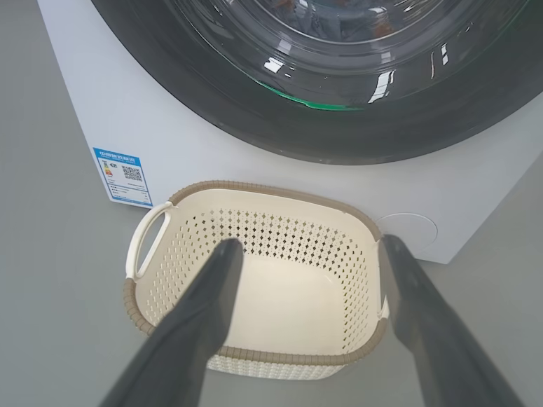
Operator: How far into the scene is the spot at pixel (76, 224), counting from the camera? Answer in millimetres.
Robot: I'd say 597mm.
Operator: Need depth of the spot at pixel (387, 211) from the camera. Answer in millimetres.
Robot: Estimated at 491mm.
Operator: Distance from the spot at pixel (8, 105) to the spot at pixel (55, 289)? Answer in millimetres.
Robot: approx 488mm
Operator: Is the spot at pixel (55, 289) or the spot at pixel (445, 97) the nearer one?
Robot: That's the spot at pixel (445, 97).
